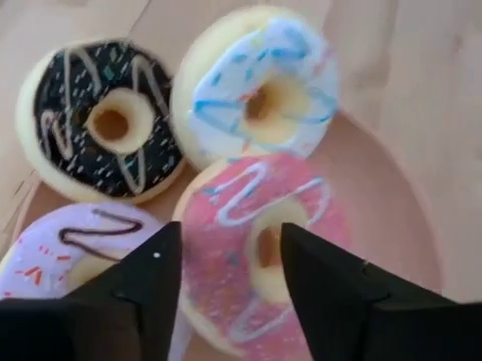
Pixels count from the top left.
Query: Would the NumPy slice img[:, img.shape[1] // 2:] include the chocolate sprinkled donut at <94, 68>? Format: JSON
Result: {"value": "no"}
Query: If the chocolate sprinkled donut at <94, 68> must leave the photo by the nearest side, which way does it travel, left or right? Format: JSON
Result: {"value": "left"}
